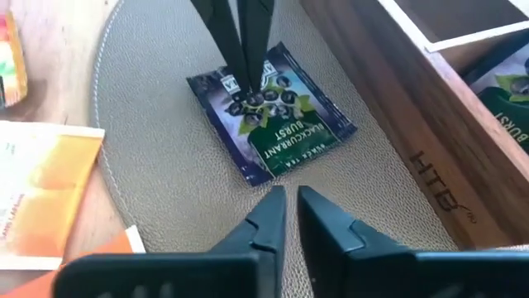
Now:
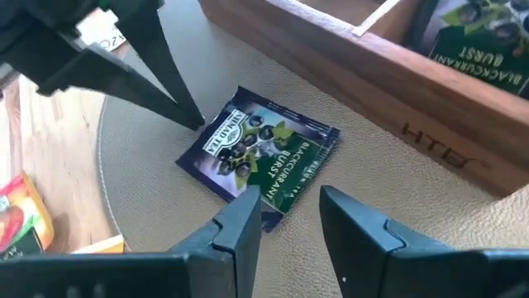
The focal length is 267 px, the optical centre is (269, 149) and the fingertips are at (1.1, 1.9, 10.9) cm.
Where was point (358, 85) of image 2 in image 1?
[397, 97]
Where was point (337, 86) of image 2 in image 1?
[374, 91]
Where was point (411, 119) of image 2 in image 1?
[428, 150]
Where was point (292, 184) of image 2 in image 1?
[292, 154]
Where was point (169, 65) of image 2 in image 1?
out of view
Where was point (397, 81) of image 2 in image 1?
[442, 110]
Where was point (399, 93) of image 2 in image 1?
[435, 122]
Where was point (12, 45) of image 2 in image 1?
out of view
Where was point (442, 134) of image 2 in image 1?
[450, 175]
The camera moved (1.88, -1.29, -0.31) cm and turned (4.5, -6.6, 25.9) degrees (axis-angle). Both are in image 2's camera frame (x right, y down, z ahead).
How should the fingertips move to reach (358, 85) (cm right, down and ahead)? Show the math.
Same point in image 1: (397, 97)
Lens distortion: small
Corrected for the turn = (397, 97) rotated by (-4.5, 6.6, -25.9) degrees = (400, 56)
Disparity in x = 400 - 358 = 42 px
Pixels from centre = 400 - 269 = 131 px
Depth = (focal length * move right - pixels from centre * move ahead) / disparity = (267 * 1.88 - 131 * (-0.31)) / 42 = (501.96 - (-40.61)) / 42 = 542.57 / 42 = 12.9 cm
Right of the camera = (x - centre x) * depth / focal length = (358 - 269) * 12.9 / 267 = 4.3 cm
Down from the camera = (y - centre y) * depth / focal length = (85 - 149) * 12.9 / 267 = -3.1 cm
Offset = (right, down, depth) - fingertips = (4.3, -3.1, 12.9) - (1.1, 1.9, 10.9) = (3.2, -5.0, 2.0) cm
Would the fingertips close on that exact spot? no
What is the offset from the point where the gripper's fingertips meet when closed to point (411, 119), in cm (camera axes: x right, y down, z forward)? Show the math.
Same point in image 1: (428, 150)
Lens distortion: small
Corrected for the turn = (428, 150) rotated by (-4.5, 6.6, -25.9) degrees = (458, 89)
Disparity in x = 458 - 411 = 47 px
Pixels from centre = 458 - 269 = 189 px
Depth = (focal length * move right - pixels from centre * move ahead) / disparity = (267 * 1.88 - 189 * (-0.31)) / 47 = (501.96 - (-58.59)) / 47 = 560.55 / 47 = 11.9 cm
Right of the camera = (x - centre x) * depth / focal length = (411 - 269) * 11.9 / 267 = 6.3 cm
Down from the camera = (y - centre y) * depth / focal length = (119 - 149) * 11.9 / 267 = -1.3 cm
Offset = (right, down, depth) - fingertips = (6.3, -1.3, 11.9) - (1.1, 1.9, 10.9) = (5.2, -3.2, 1.0) cm
Would the fingertips close on that exact spot? no
